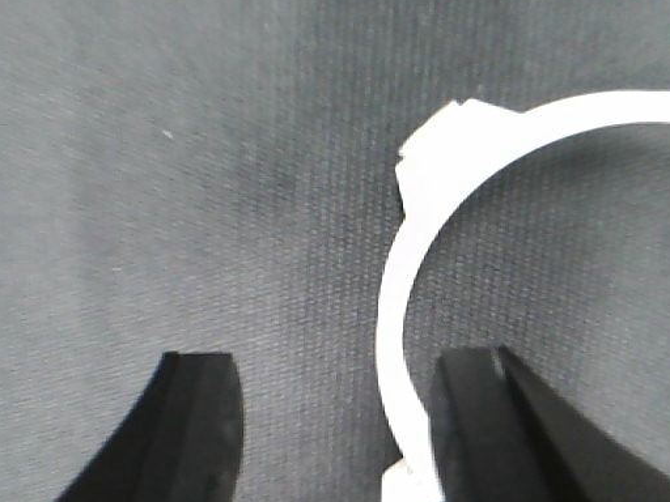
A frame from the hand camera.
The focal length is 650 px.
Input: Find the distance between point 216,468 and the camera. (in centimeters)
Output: Estimated at 8.8 cm.
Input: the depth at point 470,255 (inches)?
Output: The camera is 7.4 in from point 470,255.
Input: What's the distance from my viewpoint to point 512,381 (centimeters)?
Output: It's 9.8 cm away.
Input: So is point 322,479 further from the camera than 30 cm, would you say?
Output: No.
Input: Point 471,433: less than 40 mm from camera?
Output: No.
